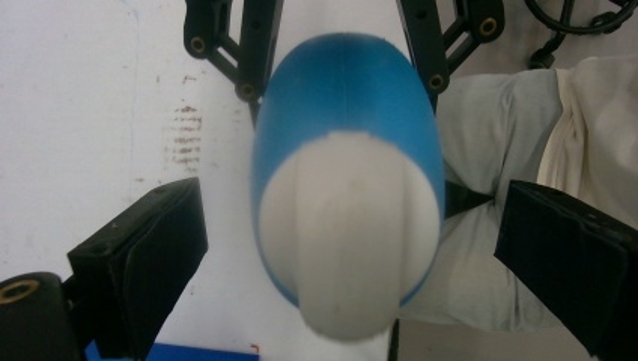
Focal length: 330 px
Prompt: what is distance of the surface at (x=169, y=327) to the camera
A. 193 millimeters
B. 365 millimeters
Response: B

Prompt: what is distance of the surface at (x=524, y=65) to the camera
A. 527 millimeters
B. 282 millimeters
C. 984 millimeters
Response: C

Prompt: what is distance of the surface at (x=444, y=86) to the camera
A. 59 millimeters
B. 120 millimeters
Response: B

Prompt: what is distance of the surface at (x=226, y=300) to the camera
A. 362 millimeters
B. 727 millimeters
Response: A

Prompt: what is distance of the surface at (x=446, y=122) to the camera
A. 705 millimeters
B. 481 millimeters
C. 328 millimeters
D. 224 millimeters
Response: B

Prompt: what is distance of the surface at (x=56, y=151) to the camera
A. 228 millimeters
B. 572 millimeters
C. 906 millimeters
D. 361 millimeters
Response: D

